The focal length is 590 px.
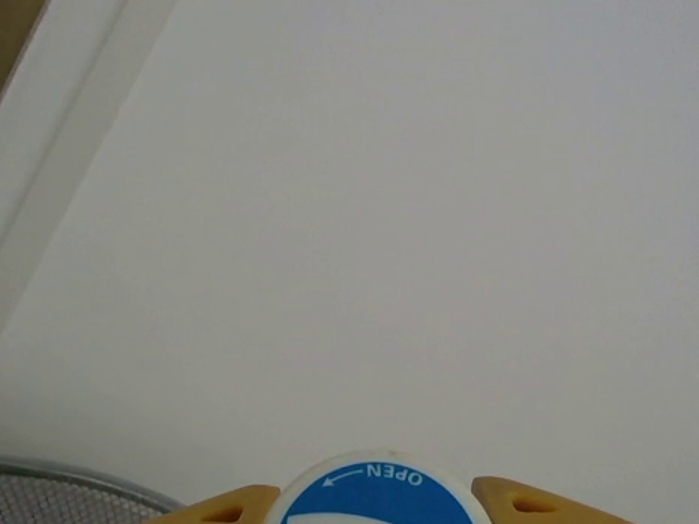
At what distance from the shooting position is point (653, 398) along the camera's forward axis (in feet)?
1.861

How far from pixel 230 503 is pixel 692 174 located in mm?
542

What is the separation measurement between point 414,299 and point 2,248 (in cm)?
30.7

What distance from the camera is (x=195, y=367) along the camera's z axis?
0.464m

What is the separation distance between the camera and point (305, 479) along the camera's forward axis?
0.234ft

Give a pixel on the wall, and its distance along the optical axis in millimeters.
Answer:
(498,165), 467 millimeters

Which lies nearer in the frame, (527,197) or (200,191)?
(200,191)

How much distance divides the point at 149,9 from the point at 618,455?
1.892ft

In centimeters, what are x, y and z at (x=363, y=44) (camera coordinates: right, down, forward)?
(1.1, -15.4, 42.4)

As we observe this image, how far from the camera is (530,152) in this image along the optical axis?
1.539 feet

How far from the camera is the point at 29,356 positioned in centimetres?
43.9

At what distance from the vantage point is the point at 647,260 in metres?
0.519

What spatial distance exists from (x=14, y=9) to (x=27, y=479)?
28.7 cm

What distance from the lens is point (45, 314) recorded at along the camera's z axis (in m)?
0.433

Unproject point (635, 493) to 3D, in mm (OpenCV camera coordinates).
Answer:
(306, 247, 598)

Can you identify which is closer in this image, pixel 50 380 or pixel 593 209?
pixel 50 380

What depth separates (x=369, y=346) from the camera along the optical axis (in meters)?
0.488
